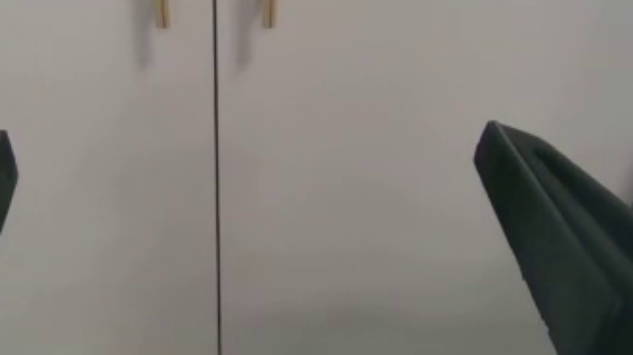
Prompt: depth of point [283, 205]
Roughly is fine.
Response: approximately 25 inches

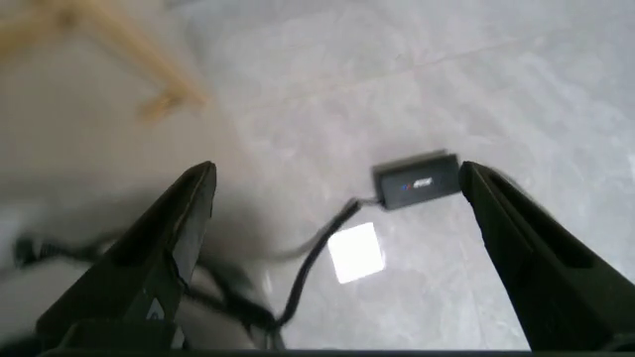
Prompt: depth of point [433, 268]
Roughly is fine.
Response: approximately 32 inches

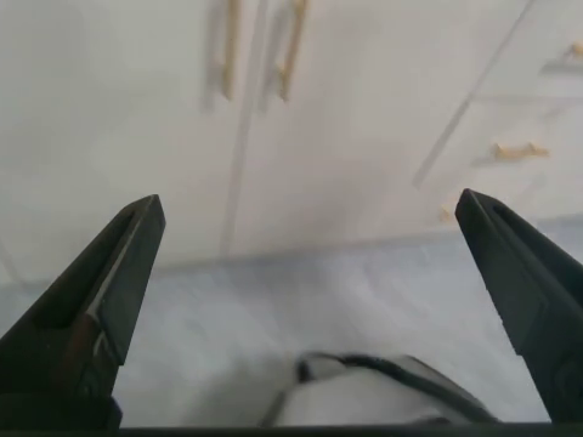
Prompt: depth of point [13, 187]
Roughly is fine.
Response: approximately 24 inches

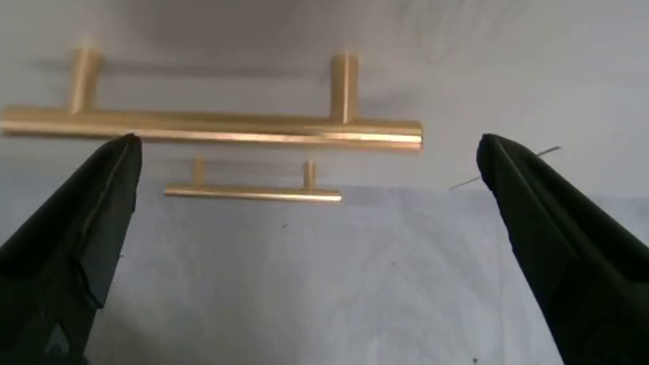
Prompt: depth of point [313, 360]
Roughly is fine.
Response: approximately 22 inches

